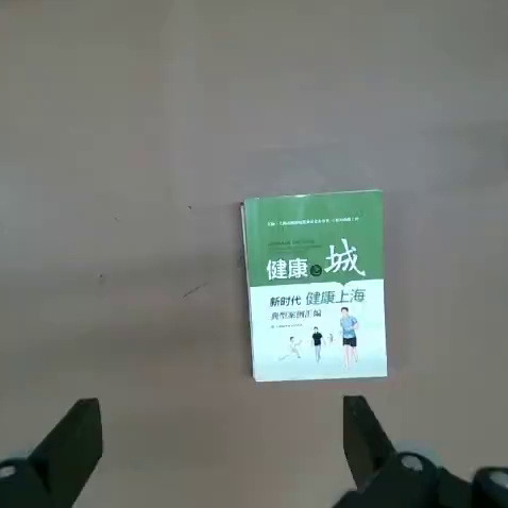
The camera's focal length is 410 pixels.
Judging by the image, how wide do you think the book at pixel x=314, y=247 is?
17.3 cm or so.
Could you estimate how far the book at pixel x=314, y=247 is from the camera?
Estimated at 52.4 cm.
